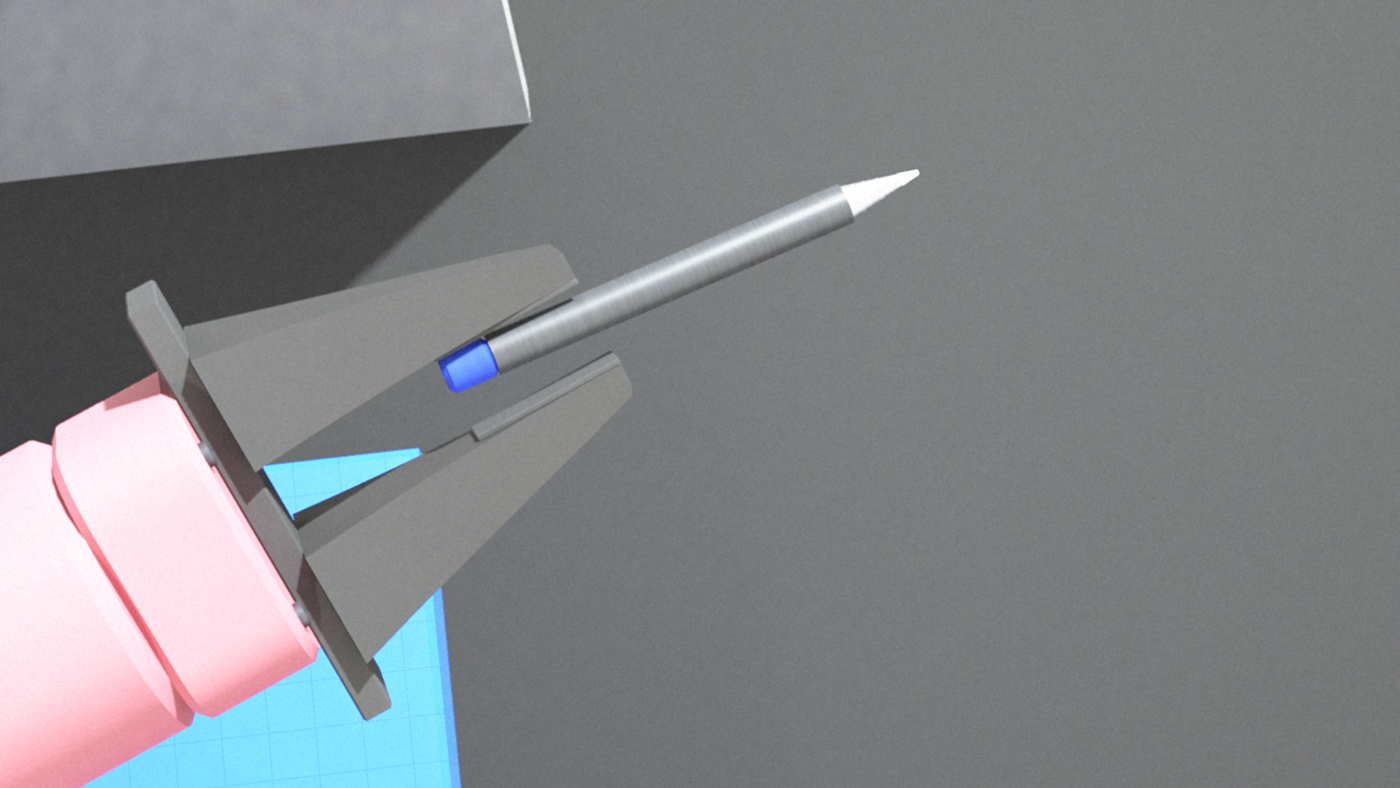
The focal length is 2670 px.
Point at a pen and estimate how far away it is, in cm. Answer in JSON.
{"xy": [664, 281], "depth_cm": 49.3}
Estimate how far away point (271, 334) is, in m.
0.472
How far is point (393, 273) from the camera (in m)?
1.450
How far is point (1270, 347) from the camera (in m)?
1.440
